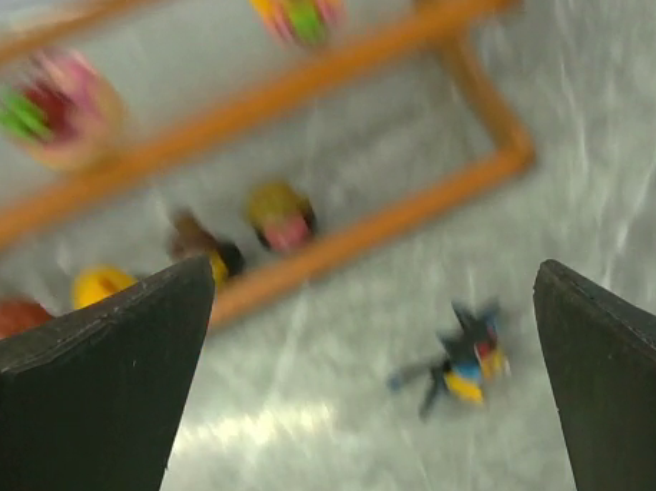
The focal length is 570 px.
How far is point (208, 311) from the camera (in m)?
0.151
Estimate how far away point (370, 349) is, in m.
0.404
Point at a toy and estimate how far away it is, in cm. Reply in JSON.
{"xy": [474, 360], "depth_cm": 33.7}
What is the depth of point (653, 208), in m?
0.423
